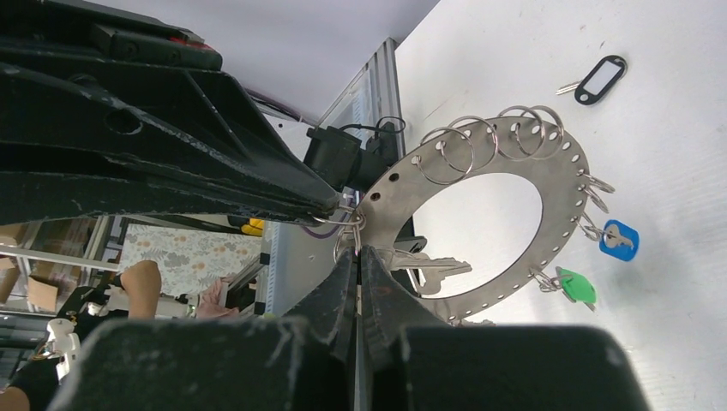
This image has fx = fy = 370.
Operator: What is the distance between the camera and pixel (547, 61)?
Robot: 15.4 in
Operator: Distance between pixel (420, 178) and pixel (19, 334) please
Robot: 145.8 in
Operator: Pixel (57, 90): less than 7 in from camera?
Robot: Yes
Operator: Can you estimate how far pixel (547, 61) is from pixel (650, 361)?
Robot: 11.7 in
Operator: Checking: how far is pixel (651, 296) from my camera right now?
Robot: 10.2 in
